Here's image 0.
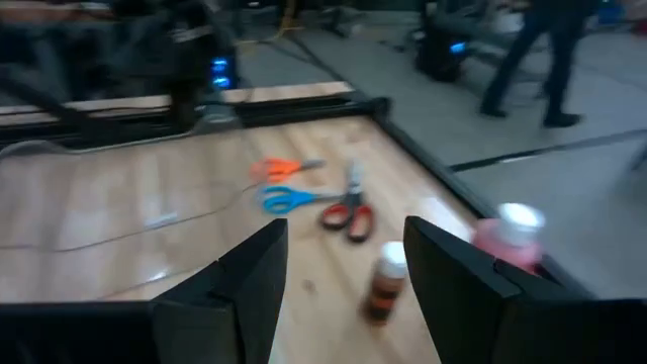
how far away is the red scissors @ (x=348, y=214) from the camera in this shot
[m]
The red scissors @ (x=348, y=214) sits about 0.459 m away.
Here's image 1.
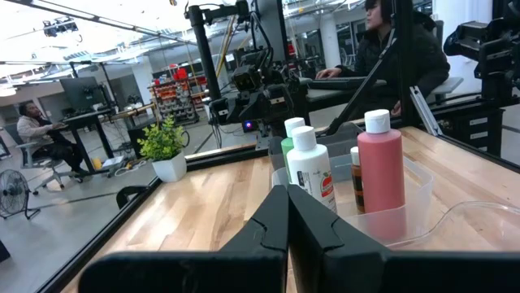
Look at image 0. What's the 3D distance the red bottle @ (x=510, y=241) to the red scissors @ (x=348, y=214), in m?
Close to 0.233 m.
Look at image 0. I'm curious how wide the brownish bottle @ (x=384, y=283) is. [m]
Around 0.030 m across.
